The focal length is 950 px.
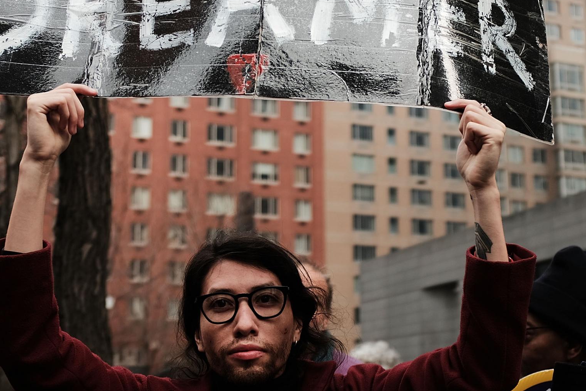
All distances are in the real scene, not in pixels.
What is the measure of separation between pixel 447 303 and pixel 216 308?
4048 cm

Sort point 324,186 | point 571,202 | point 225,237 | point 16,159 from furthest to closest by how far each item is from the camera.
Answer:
point 324,186
point 571,202
point 16,159
point 225,237

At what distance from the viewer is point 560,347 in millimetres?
3442

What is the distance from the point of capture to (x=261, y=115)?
7069 centimetres

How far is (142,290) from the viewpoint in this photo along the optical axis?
5462 centimetres

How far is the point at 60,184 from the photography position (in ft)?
27.2

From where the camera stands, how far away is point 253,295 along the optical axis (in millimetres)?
2540

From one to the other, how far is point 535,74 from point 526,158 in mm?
79020

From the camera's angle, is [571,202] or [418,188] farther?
[418,188]

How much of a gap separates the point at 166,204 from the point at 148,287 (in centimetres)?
1562

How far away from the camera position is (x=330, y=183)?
73267mm

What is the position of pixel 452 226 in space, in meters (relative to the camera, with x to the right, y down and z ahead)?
(13.10, 2.51, 77.82)

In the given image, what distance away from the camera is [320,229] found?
72.2 meters

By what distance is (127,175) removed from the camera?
201 feet

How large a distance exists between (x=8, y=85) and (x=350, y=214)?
71.1m

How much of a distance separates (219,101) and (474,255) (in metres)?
68.9

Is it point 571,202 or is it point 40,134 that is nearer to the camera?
point 40,134

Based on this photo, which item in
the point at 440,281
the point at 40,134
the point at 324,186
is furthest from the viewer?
the point at 324,186

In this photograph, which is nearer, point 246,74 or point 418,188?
point 246,74

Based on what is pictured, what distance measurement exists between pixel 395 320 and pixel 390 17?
43.5m

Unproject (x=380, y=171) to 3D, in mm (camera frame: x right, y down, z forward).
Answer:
(7056, -1943, 76207)

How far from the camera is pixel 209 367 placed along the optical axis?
2.58 m

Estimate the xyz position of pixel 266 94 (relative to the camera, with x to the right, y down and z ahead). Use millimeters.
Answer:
(-76, -282, 2685)
